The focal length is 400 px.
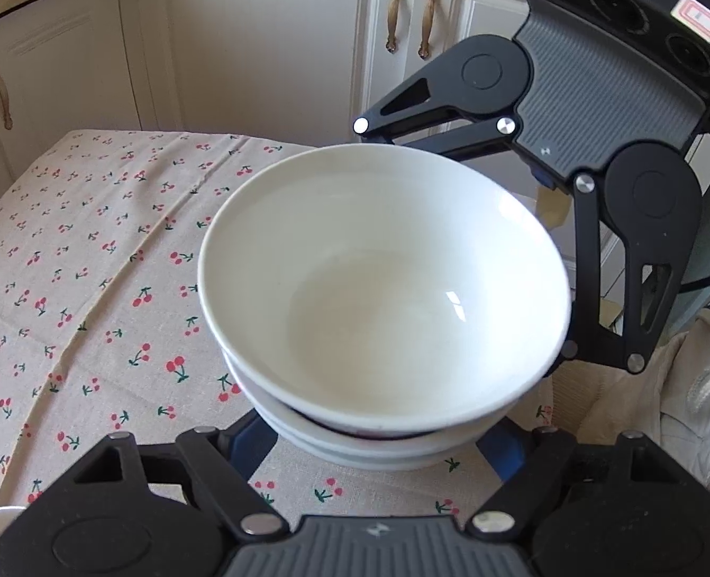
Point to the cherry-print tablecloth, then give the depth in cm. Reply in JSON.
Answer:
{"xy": [91, 276], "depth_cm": 25.3}

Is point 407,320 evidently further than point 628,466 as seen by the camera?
Yes

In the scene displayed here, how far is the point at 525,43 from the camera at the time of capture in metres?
0.131

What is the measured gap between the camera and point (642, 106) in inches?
4.26

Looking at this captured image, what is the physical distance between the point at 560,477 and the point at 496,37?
0.549ft

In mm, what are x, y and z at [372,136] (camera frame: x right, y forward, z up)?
(8, 180, 73)

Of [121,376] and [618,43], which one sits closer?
[618,43]

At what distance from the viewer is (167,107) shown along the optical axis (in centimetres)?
78.3

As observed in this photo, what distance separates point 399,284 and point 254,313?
59mm

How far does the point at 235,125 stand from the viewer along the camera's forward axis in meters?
0.791

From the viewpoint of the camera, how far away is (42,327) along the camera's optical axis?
0.724 ft

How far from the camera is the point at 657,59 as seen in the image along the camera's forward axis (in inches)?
3.72

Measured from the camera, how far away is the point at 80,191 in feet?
1.053

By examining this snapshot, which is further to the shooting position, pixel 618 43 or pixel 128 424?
pixel 128 424

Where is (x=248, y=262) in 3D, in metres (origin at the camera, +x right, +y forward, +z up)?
(-0.035, 0.127, 0.009)

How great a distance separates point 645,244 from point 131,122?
1019 millimetres

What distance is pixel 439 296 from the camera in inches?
6.03
